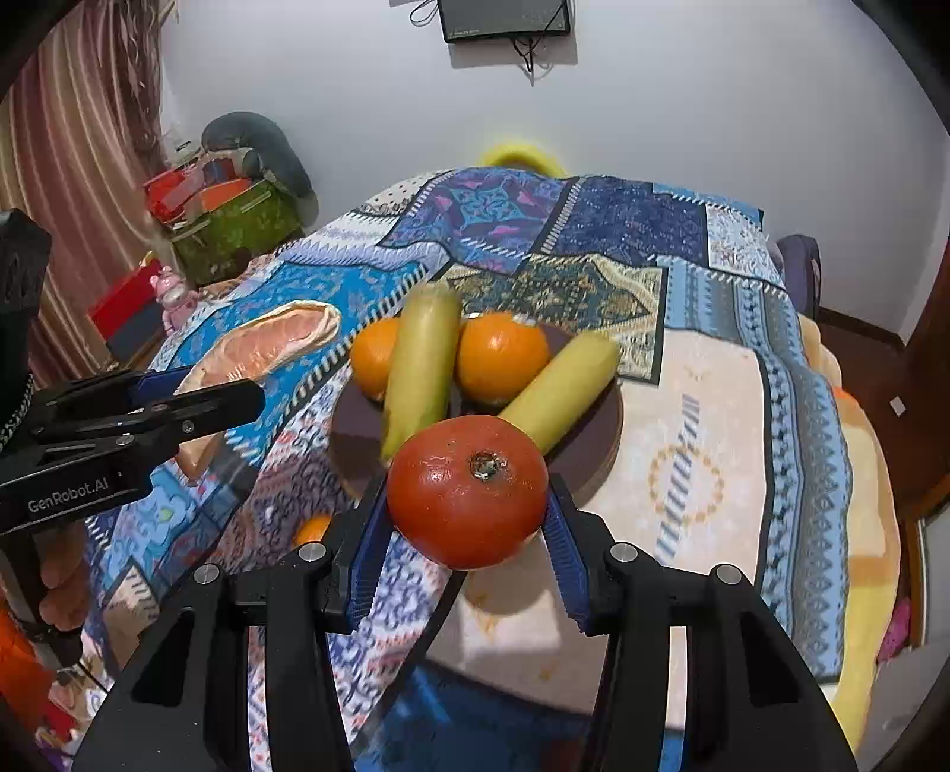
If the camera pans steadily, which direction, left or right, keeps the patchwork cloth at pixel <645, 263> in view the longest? right
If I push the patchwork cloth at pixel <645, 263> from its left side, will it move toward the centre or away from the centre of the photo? away from the centre
